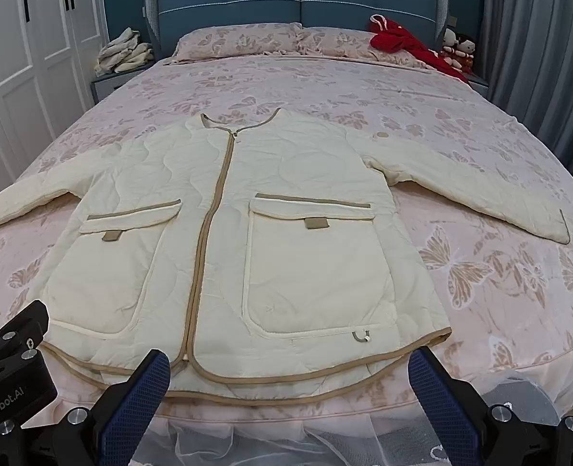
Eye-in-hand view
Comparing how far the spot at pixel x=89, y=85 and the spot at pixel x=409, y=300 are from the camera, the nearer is the spot at pixel x=409, y=300.
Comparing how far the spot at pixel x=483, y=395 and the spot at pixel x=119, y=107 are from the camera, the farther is the spot at pixel x=119, y=107.
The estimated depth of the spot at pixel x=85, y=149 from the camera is 62.8 centimetres.
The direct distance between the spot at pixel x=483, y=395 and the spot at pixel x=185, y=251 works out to 36.7 centimetres.
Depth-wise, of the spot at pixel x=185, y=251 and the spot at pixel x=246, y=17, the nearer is the spot at pixel x=185, y=251.
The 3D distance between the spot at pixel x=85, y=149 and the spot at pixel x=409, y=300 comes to 79.1 centimetres.
